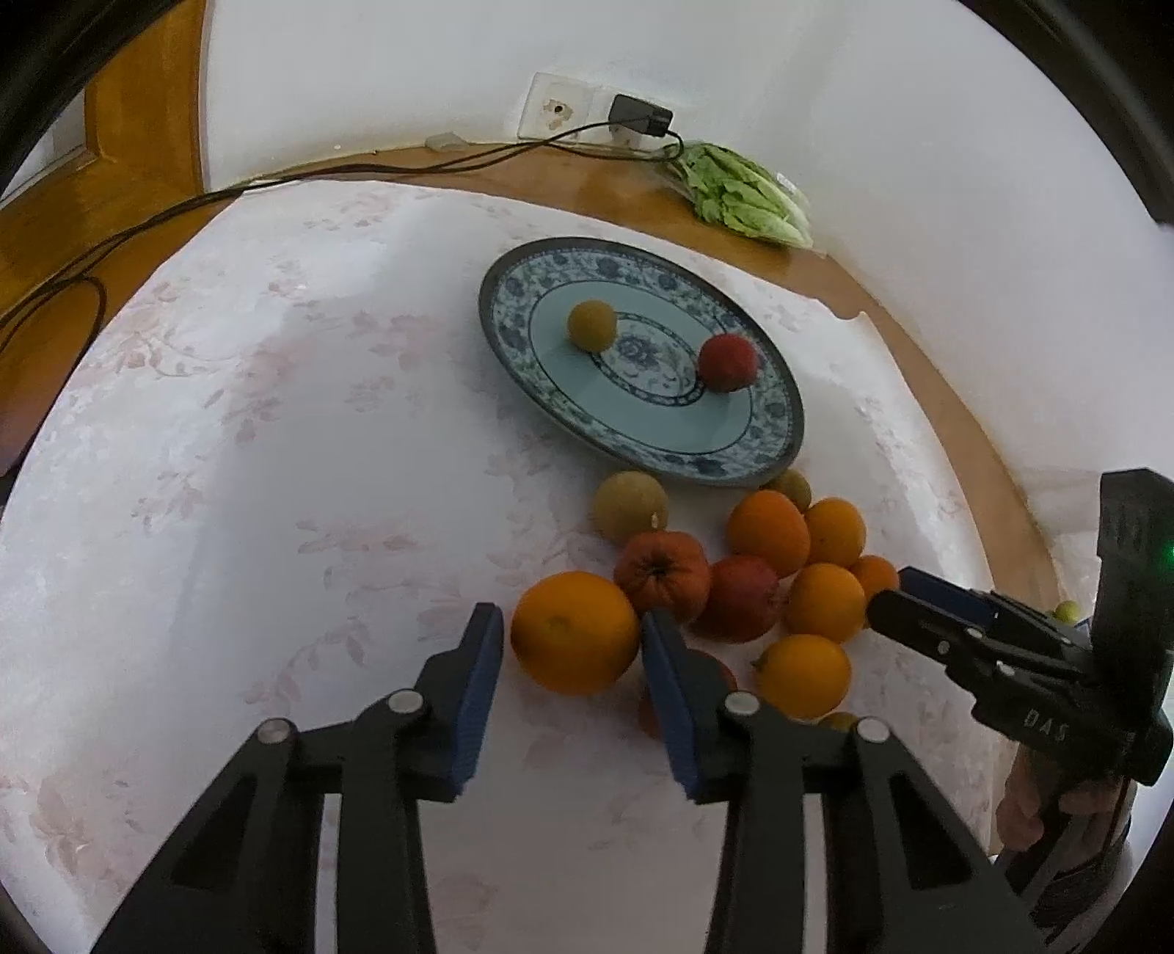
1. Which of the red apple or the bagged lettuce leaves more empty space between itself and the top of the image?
The red apple
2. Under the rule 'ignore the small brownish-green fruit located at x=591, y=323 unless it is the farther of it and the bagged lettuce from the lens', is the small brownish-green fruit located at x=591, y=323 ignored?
Yes
